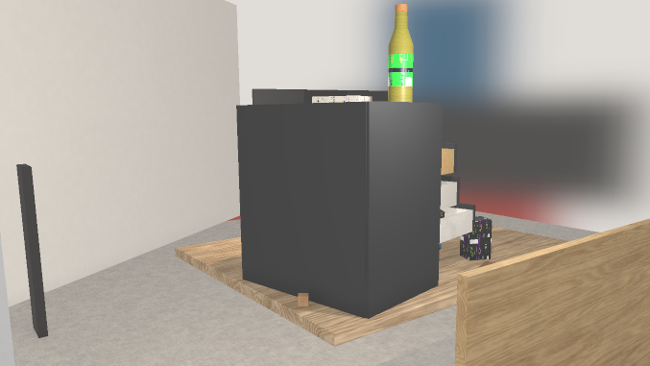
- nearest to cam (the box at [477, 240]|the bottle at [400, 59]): bottle
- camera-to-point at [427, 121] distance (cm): 124
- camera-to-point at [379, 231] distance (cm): 113
